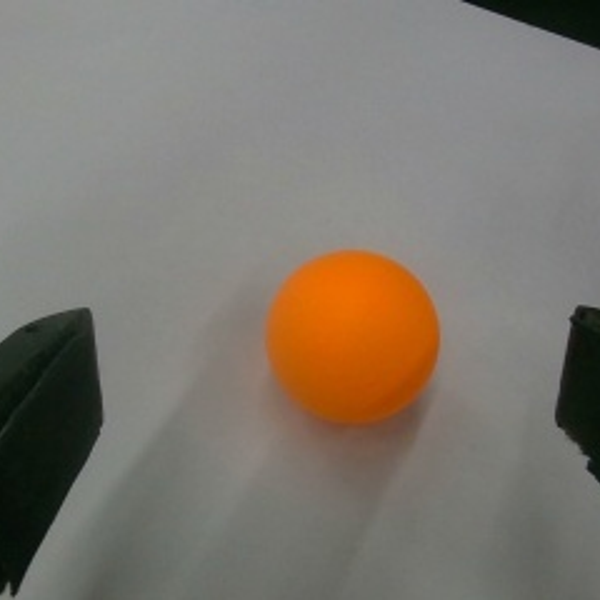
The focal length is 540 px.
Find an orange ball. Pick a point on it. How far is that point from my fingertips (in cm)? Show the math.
Where the fingertips would meet: pixel (319, 336), depth: about 11.4 cm
Orange ball: pixel (351, 328), depth: about 11.2 cm
Ahead = object depth - fingertip depth = 11.2 - 11.4 = -0.2 cm
Right of the fingertips: about 0.6 cm
Down from the fingertips: about -0.2 cm
Distance = sqrt(ahead^2 + right^2 + down^2) = sqrt((-0.2)^2 + 0.6^2 + (-0.2)^2) = 0.7 cm
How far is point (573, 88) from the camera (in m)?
0.255
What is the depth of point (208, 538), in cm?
11.6
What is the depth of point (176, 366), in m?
0.141
